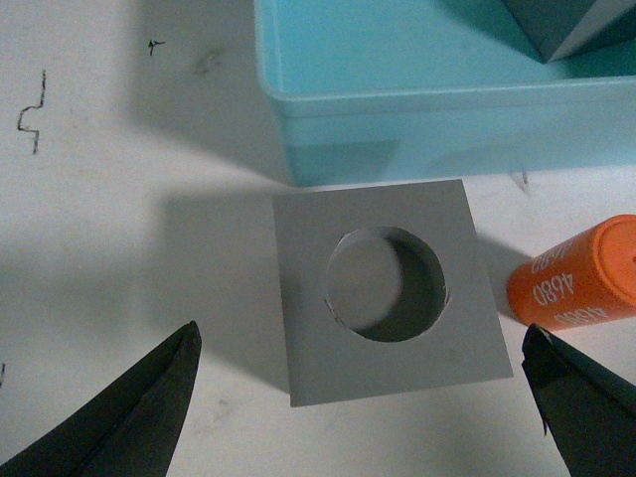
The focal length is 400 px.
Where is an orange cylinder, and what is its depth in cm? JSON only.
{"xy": [579, 283], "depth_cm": 18.5}
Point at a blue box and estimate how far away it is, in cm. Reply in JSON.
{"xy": [372, 121], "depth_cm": 19.1}
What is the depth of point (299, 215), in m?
0.17
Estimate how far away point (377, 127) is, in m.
0.20
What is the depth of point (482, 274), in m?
0.17
